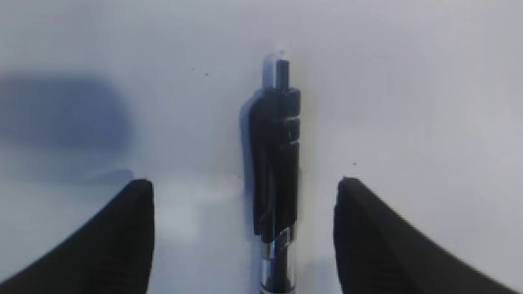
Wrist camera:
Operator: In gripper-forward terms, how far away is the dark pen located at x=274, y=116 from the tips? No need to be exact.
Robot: That'd be 2 centimeters.
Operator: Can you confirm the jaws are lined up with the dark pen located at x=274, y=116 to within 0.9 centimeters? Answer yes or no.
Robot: No.
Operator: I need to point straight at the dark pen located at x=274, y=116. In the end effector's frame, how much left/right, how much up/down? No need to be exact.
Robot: Go 1 centimeter to the right and 2 centimeters up.
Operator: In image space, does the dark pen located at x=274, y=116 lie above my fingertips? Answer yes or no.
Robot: Yes.
